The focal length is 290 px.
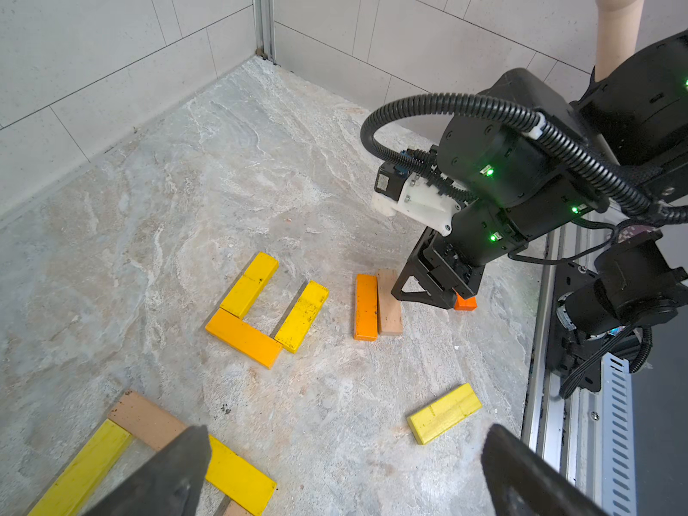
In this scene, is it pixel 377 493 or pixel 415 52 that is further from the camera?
pixel 415 52

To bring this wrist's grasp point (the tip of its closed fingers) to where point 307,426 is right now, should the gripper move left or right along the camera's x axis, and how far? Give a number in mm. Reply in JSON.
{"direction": "left", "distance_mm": 41}

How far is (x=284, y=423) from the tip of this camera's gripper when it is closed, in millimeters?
253

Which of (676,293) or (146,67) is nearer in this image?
(676,293)

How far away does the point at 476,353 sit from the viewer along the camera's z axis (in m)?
0.387

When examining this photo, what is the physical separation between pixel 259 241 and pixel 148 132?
281mm

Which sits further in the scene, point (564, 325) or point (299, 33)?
point (299, 33)

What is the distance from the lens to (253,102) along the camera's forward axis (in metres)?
0.584

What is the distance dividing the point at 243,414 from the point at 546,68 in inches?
27.54

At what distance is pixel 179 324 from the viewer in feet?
1.136

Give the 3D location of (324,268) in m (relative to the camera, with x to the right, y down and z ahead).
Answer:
(-0.029, 0.016, 0.415)

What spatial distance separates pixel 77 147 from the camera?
443mm

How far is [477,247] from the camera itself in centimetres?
25.1

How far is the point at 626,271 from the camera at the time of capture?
0.338 meters

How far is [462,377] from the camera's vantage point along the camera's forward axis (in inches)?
14.42

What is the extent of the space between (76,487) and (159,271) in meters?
0.215

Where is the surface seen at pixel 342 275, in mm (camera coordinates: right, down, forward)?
(-2, 25, 414)

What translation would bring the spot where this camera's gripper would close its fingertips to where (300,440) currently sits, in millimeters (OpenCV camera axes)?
(-47, 129, 209)

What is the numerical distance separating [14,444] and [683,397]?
80.3cm

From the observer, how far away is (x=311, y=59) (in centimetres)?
68.6

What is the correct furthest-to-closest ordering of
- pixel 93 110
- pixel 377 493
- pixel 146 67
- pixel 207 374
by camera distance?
pixel 146 67 > pixel 93 110 > pixel 207 374 > pixel 377 493

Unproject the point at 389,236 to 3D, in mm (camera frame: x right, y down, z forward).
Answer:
(73, -31, 464)

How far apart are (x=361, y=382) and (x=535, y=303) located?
0.304m

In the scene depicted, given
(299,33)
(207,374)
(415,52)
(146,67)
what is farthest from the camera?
(299,33)

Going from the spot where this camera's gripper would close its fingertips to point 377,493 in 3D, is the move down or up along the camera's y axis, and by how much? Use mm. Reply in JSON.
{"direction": "down", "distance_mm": 174}

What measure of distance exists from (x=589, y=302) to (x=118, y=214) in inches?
25.96

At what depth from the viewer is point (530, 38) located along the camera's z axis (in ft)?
1.655
